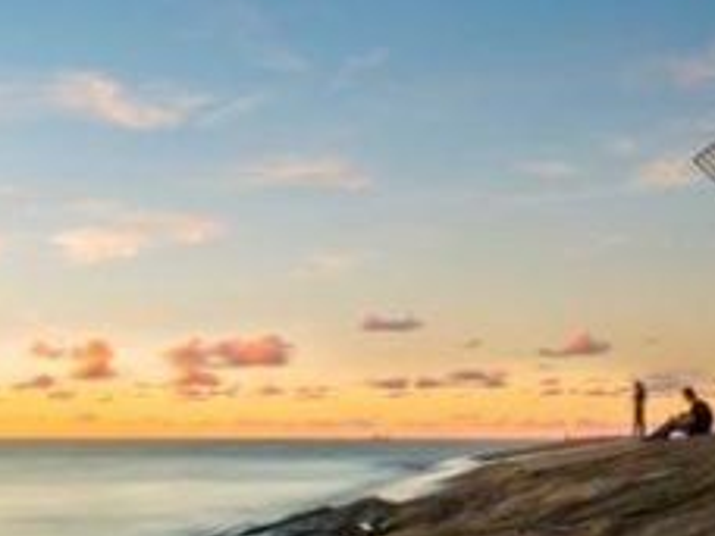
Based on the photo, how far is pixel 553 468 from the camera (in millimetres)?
23687

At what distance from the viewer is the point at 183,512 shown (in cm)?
4606

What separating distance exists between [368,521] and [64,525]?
66.1 ft

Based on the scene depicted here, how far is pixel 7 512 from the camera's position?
4737 centimetres

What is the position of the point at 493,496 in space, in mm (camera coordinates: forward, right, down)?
(21526, 1598, 2765)

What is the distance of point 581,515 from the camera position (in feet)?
54.4

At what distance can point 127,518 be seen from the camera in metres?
43.4

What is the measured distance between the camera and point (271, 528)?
26.9 metres

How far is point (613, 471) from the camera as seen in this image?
2085cm

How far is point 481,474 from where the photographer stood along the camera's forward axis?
95.2 feet

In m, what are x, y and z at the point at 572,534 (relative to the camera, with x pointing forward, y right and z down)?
(14.62, 1.70, 2.17)

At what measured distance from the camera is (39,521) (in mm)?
42158

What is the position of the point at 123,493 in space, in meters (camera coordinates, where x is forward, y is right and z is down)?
(60.73, -8.18, 7.99)
